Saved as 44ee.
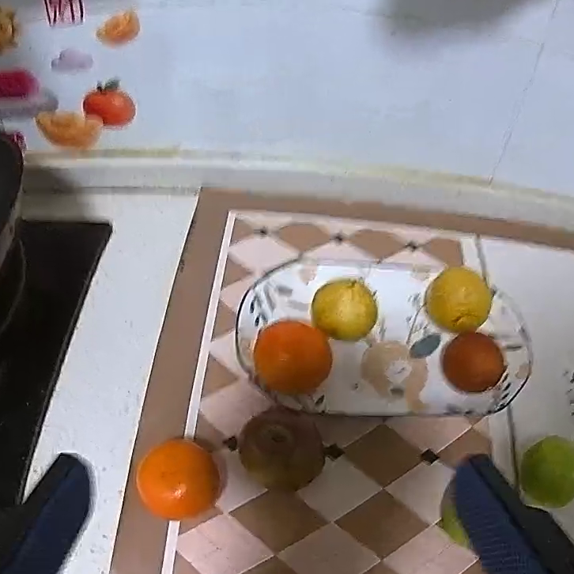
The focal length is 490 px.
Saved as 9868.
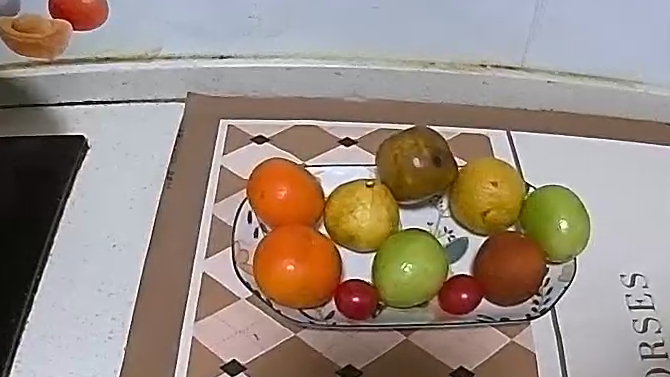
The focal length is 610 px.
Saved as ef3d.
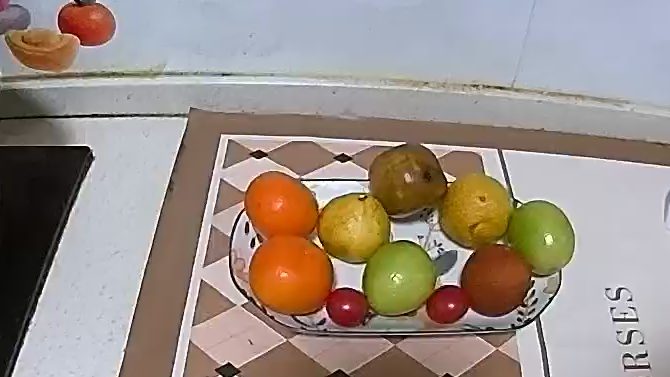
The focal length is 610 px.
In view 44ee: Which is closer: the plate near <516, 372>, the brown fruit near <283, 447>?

The brown fruit.

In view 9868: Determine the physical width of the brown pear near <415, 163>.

6.0 centimetres.

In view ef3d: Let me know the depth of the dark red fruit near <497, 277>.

42.5 centimetres.

